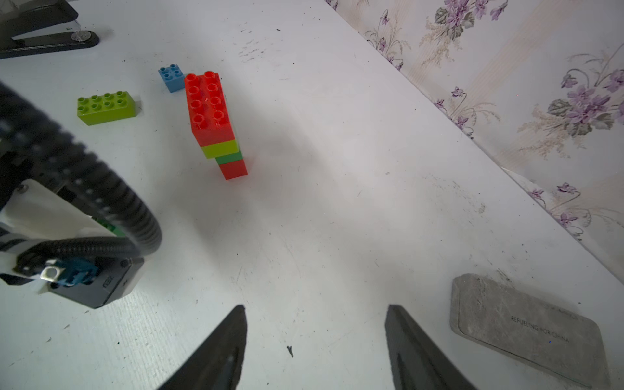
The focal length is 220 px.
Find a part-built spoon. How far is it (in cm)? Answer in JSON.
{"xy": [212, 118], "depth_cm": 19.4}
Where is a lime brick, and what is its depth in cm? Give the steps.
Pixel: (105, 106)
Opposite edges: (104, 94), (108, 121)
Span in the image = sqrt((108 - 104)**2 + (121 - 94)**2) = 27 px
Physical span ~ 3.8 cm
Distance = focal length * physical span / span in the image = 220 * 3.8 / 27 = 31.0 cm
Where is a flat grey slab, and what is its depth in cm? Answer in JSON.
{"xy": [526, 331], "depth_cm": 25.1}
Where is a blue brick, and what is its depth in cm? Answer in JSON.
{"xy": [172, 76], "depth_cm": 36.0}
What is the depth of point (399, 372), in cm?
8.6
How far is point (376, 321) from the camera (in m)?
0.27
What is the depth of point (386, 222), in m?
0.32
